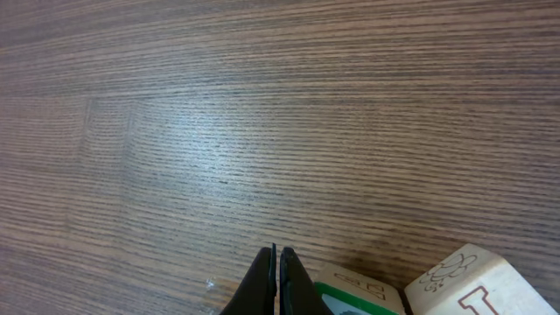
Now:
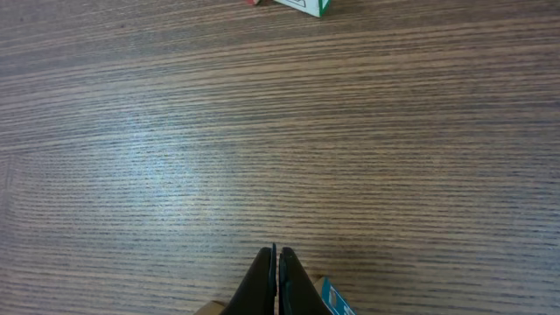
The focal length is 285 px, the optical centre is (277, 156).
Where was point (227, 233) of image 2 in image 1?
[359, 194]
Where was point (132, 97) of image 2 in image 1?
[259, 47]
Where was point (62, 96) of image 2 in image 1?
[185, 45]
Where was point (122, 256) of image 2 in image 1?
[241, 207]
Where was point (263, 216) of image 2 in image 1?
[404, 180]
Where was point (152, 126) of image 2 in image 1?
[280, 78]
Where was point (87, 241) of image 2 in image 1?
[205, 189]
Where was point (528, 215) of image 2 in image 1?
out of view
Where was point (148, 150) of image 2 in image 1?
[274, 103]
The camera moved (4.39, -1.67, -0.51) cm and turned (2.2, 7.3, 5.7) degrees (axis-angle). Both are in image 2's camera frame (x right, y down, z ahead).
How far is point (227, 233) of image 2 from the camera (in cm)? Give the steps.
Same point in image 1: (359, 194)
Lens distortion: small
Without the rotation = (359, 194) rotated by (-2.2, -7.3, -5.7) degrees = (325, 198)
Parallax in x = 325 − 227 = 98 px
Pixels from centre = 325 − 277 = 48 px
Depth = (focal length × move right − pixels from centre × move ahead) / parallax = (285 × 4.39 − 48 × (-0.51)) / 98 = (1251.15 − (-24.48)) / 98 = 1275.63 / 98 = 13.0 cm
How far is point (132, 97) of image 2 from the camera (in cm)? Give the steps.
Same point in image 1: (259, 47)
Lens distortion: small
Without the rotation = (259, 47) rotated by (-2.2, -7.3, -5.7) degrees = (212, 62)
Parallax in x = 212 − 132 = 80 px
Pixels from centre = 212 − 277 = -65 px
Depth = (focal length × move right − pixels from centre × move ahead) / parallax = (285 × 4.39 − (-65) × (-0.51)) / 80 = (1251.15 − 33.15) / 80 = 1218 / 80 = 15.2 cm
